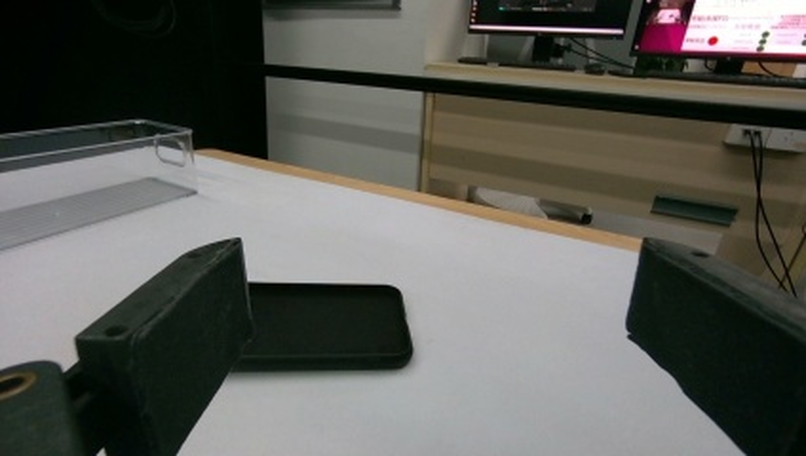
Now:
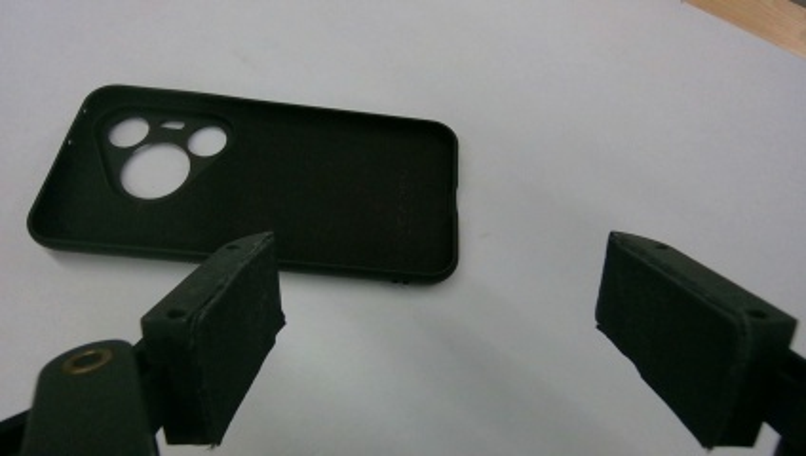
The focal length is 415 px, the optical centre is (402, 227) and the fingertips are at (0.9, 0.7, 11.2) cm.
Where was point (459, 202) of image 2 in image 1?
[408, 323]
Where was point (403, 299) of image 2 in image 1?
[376, 380]
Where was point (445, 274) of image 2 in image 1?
[406, 356]
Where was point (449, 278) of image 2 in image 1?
[410, 362]
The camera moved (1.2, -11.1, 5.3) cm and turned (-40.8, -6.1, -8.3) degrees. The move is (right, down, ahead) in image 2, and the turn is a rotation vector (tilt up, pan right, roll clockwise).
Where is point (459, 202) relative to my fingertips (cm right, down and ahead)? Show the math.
Match in image 1: (408, 323)
Lens distortion: small
Without the rotation = (408, 323) rotated by (40.8, 6.1, 8.3) degrees = (466, 12)
Disparity in y = 12 - 202 = -190 px
Pixels from centre = 12 - 227 = -215 px
Depth = (focal length · move down - pixels from centre · move ahead) / disparity = (415 · (-11.1) - (-215) · 5.3) / (-190) = (-4606.5 - (-1139.5)) / (-190) = -3467 / (-190) = 18.2 cm
Right of the camera = (x - centre x) · depth / focal length = (459 - 402) · 18.2 / 415 = 2.5 cm
Down from the camera = (y - centre y) · depth / focal length = (202 - 227) · 18.2 / 415 = -1.1 cm
From the fingertips = (right, down, depth) - fingertips = (2.5, -1.1, 18.2) - (0.9, 0.7, 11.2) = (1.6, -1.8, 7.0) cm
Between the fingers? no
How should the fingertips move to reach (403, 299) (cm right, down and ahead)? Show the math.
Match in image 1: (376, 380)
Lens distortion: small
Without the rotation = (376, 380) rotated by (40.8, 6.1, 8.3) degrees = (423, 70)
Disparity in y = 70 - 299 = -229 px
Pixels from centre = 70 - 227 = -157 px
Depth = (focal length · move down - pixels from centre · move ahead) / disparity = (415 · (-11.1) - (-157) · 5.3) / (-229) = (-4606.5 - (-832.1)) / (-229) = -3774.4 / (-229) = 16.5 cm
Right of the camera = (x - centre x) · depth / focal length = (403 - 402) · 16.5 / 415 = 0.0 cm
Down from the camera = (y - centre y) · depth / focal length = (299 - 227) · 16.5 / 415 = 2.9 cm
From the fingertips = (right, down, depth) - fingertips = (0.0, 2.9, 16.5) - (0.9, 0.7, 11.2) = (-0.9, 2.2, 5.3) cm
Between the fingers? no
